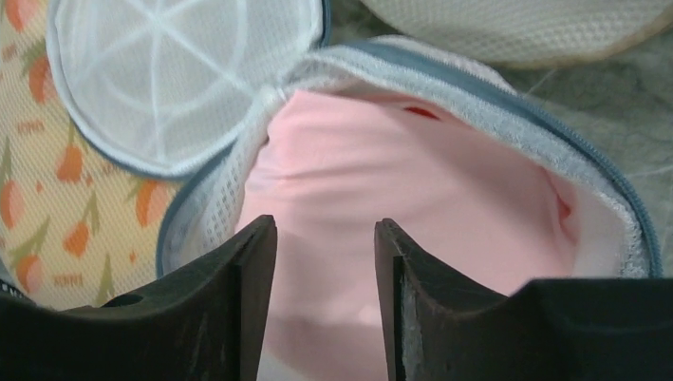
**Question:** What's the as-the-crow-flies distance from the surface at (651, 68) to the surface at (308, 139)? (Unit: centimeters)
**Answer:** 19.8 centimeters

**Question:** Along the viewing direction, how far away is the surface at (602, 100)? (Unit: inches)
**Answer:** 8.9 inches

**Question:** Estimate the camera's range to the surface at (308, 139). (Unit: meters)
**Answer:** 0.162 meters

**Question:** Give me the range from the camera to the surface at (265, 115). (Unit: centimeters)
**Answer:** 16.4 centimeters

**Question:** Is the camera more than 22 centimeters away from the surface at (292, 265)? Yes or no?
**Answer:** No

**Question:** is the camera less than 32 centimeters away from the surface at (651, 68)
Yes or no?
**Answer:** Yes

